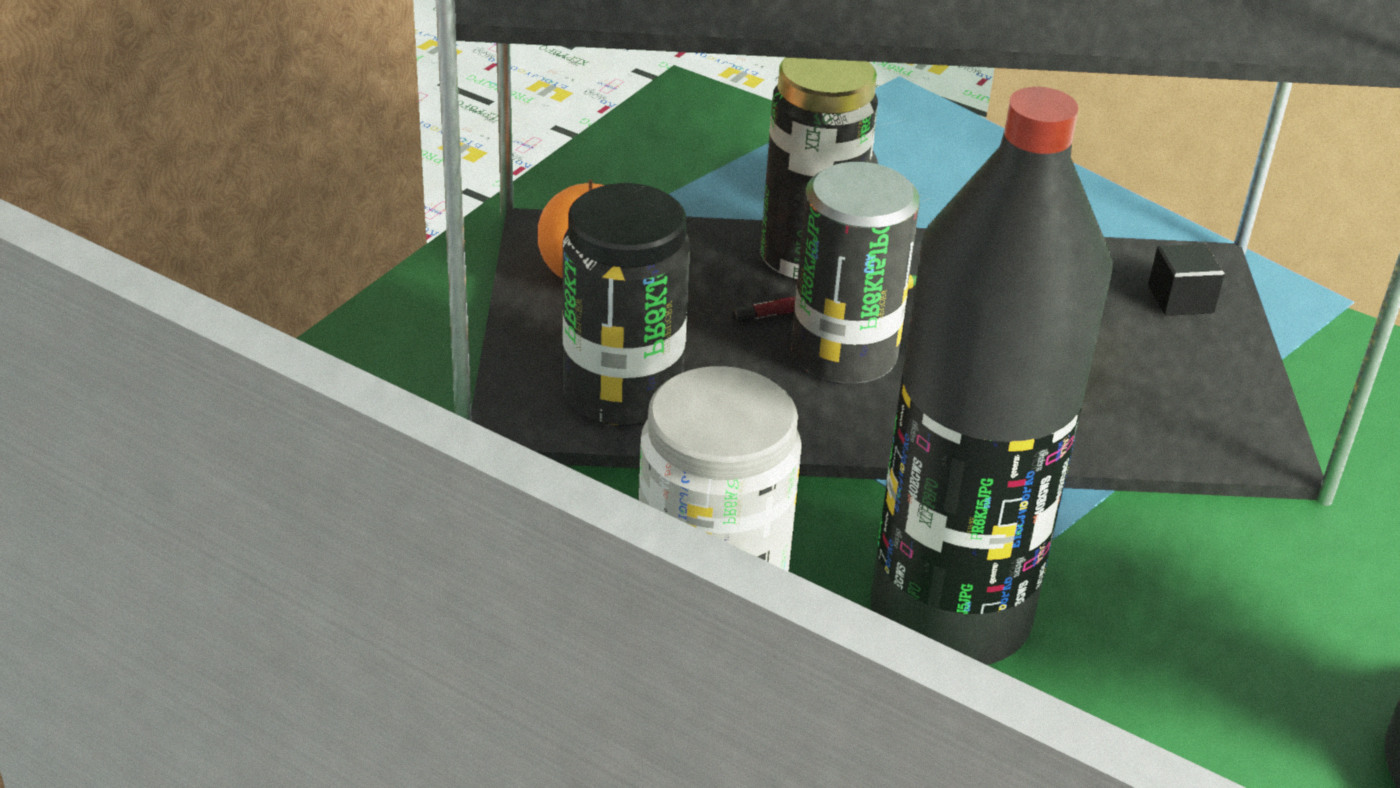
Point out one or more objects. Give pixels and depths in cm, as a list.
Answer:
- can (853, 271): 109.1 cm
- block (1186, 279): 120.1 cm

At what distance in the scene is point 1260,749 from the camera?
3.127ft

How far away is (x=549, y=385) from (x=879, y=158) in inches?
14.20

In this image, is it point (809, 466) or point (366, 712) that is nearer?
point (366, 712)

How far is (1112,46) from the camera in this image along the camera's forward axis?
3.050ft

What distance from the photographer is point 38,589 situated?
3.128 feet

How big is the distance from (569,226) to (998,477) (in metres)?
0.29

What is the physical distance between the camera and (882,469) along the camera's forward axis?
1.09 meters

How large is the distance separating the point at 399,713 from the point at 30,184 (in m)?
0.65

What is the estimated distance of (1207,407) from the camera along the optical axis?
1148 millimetres

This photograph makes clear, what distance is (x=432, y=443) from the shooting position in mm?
707

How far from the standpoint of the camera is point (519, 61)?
2.99m

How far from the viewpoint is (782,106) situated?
1160 mm

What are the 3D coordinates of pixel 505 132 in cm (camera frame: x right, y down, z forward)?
(-12.7, -17.1, 123.9)

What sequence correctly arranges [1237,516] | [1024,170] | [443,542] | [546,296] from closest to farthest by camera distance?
1. [443,542]
2. [1024,170]
3. [1237,516]
4. [546,296]

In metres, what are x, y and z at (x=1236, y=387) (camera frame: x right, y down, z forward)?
(0.330, -0.004, 1.165)

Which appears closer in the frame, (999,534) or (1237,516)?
(999,534)

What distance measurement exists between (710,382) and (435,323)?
30.8 cm
